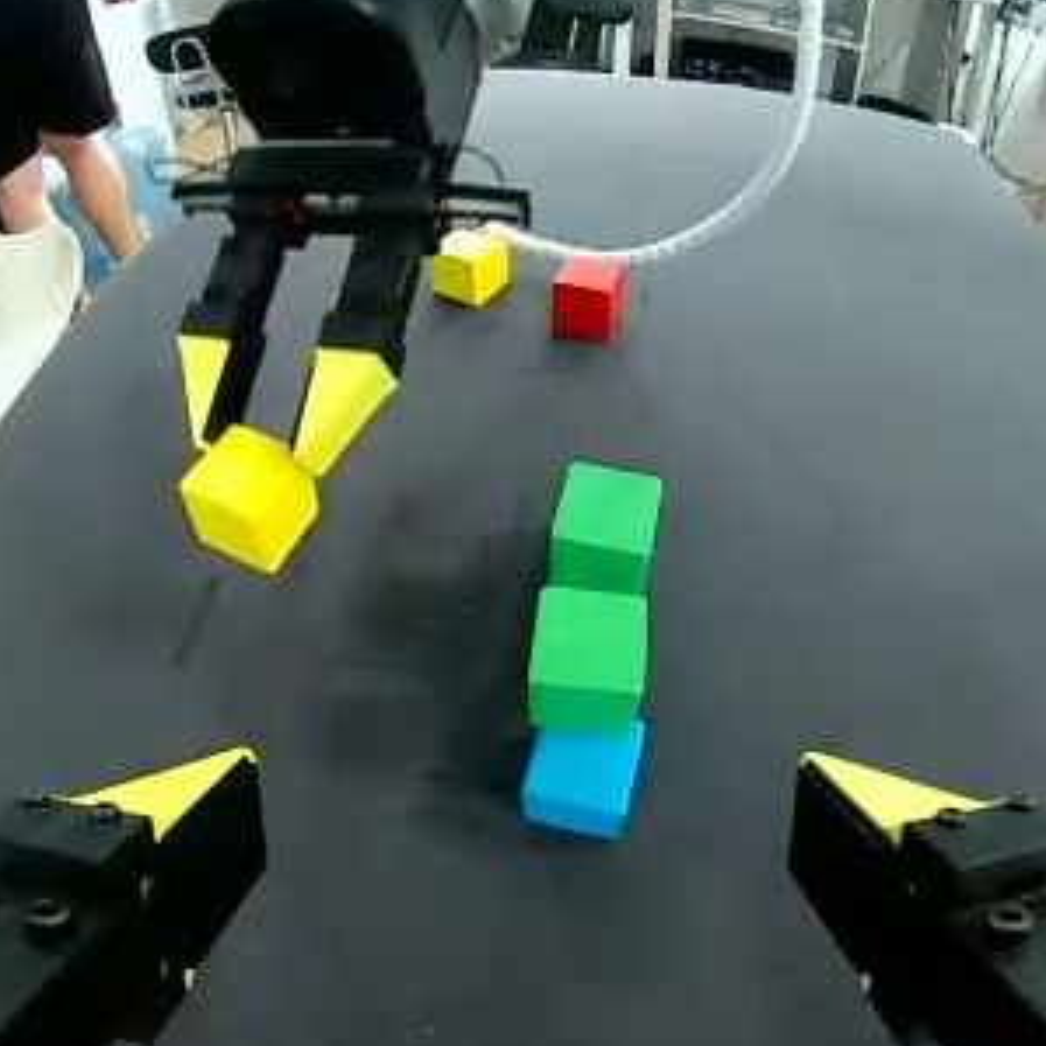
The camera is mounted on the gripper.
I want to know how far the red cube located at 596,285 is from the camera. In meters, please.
0.350 meters
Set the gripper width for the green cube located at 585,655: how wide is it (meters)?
0.031 meters
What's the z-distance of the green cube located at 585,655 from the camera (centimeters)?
19.4 centimeters
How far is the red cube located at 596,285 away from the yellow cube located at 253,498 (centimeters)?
20.9 centimeters
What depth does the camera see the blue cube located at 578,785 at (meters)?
0.197 meters
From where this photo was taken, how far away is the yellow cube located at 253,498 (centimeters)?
21.1 centimeters
